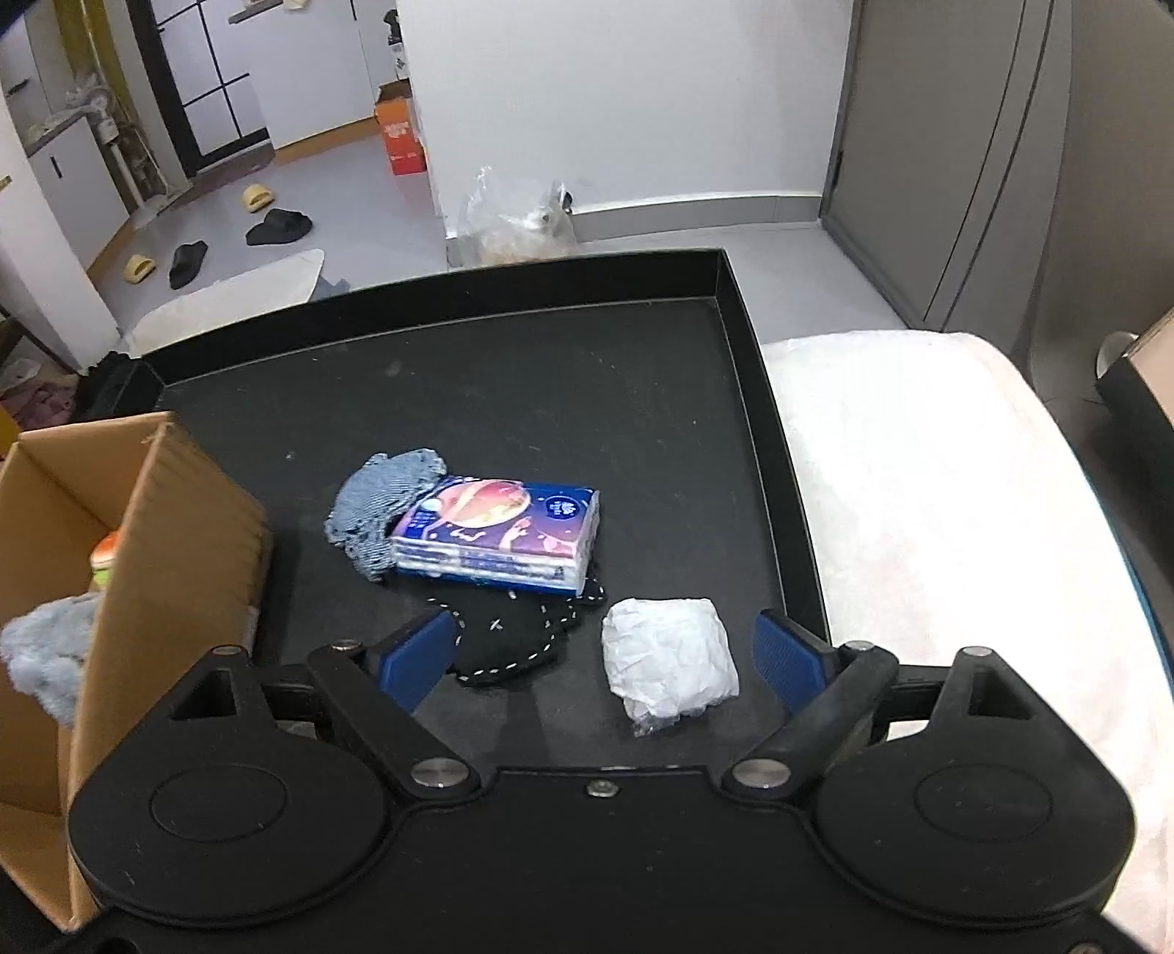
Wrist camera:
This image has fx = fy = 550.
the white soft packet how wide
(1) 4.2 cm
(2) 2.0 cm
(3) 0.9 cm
1
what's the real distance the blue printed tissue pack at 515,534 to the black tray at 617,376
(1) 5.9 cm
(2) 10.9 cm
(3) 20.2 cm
2
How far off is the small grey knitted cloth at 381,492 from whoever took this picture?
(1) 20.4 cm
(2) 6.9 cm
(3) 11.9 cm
1
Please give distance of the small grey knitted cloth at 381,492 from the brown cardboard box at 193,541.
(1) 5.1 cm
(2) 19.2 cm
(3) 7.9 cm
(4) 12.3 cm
3
